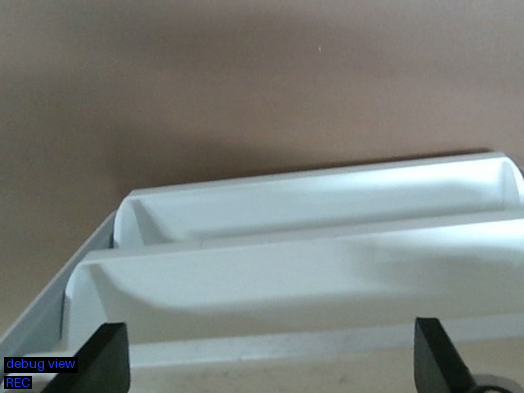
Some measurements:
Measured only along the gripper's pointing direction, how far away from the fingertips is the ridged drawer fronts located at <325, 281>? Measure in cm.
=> 9.0
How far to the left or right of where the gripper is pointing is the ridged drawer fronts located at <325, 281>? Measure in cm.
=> right: 2.2
